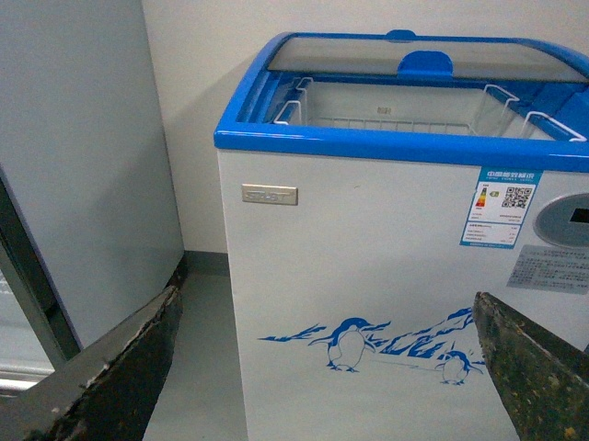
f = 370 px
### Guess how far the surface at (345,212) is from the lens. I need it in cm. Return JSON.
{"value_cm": 44.5}

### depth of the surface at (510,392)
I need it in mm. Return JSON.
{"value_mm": 85}

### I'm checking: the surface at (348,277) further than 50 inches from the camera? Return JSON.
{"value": false}

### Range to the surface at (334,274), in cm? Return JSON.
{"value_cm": 49.5}

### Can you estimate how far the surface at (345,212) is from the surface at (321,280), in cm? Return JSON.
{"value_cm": 11.1}

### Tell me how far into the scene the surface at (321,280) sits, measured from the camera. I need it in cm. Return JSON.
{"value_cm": 50.3}

